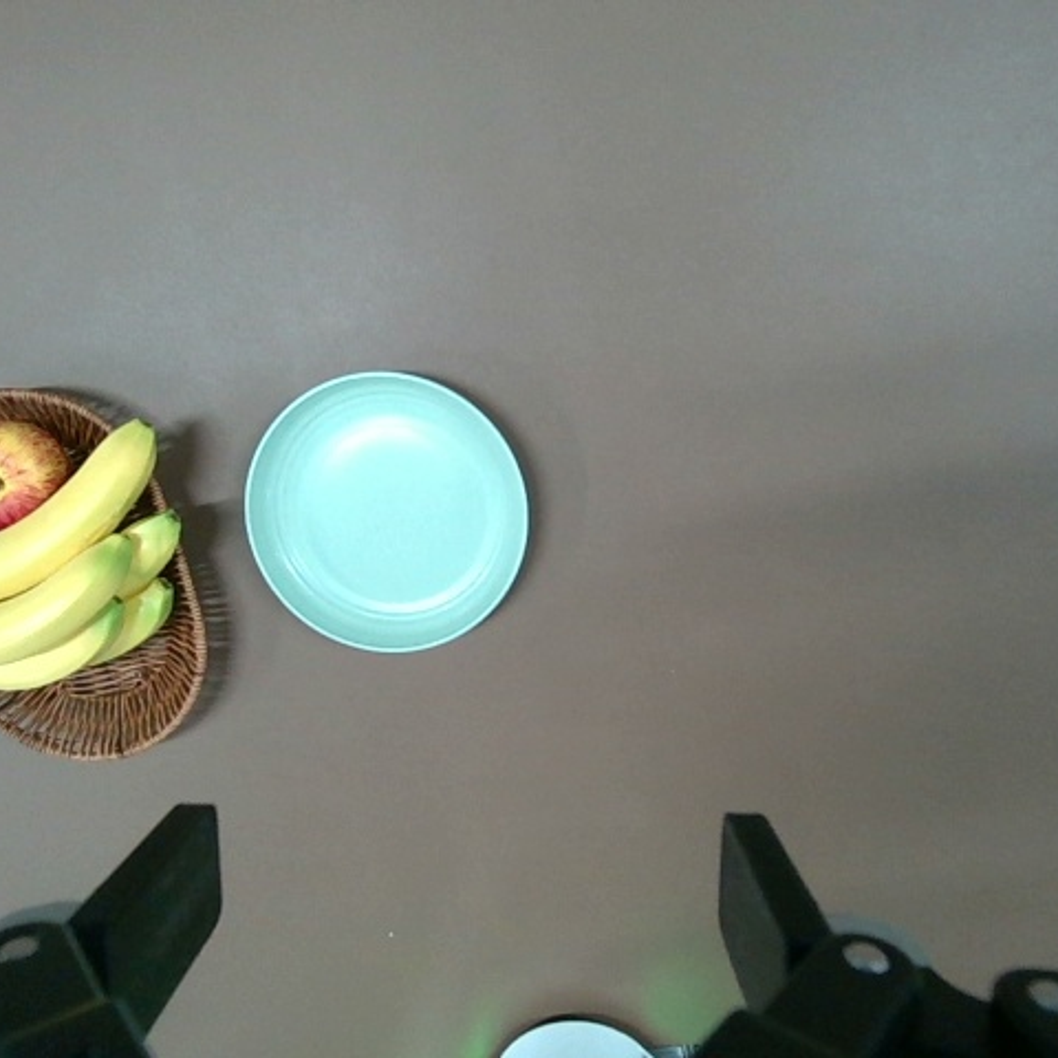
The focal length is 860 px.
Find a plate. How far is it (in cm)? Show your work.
Location: (382, 494)
Edges: (245, 512), (527, 512)
Span in pixels = 527 − 245 = 282 px
Real span ≈ 19.8 cm
Distance from the camera = focal length × real span ÷ span in pixels = 860 × 19.8 ÷ 282 = 60.4 cm
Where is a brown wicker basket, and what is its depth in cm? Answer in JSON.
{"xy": [117, 706], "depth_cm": 65.6}
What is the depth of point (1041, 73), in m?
0.53
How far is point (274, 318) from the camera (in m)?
0.59
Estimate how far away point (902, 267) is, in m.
0.56
